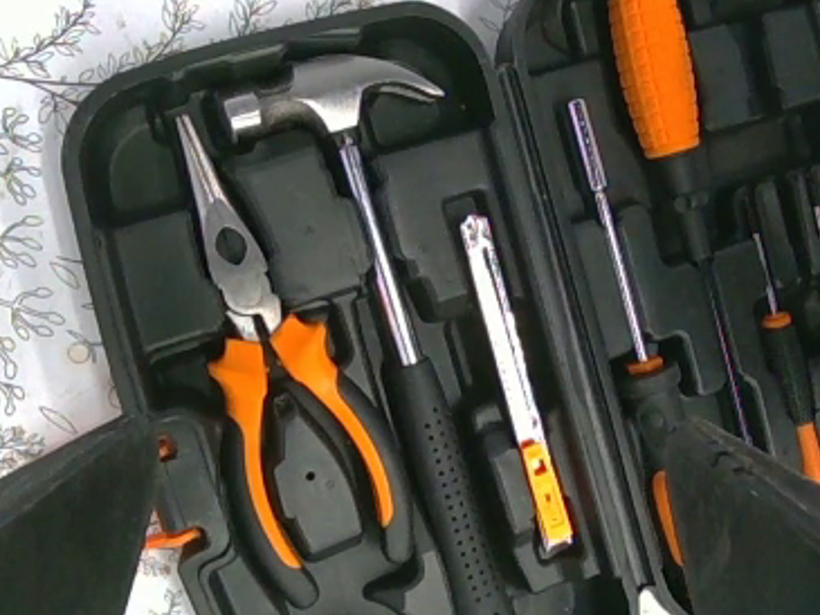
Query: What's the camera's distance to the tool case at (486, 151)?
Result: About 30 cm.
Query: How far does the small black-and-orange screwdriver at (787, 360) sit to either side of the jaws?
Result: Right by 15 cm.
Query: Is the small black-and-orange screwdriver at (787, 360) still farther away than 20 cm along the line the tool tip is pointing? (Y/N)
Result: N.
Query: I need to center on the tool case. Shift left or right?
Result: Right.
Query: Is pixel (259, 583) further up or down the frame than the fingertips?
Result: Down.
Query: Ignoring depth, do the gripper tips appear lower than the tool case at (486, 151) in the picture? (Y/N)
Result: Y.
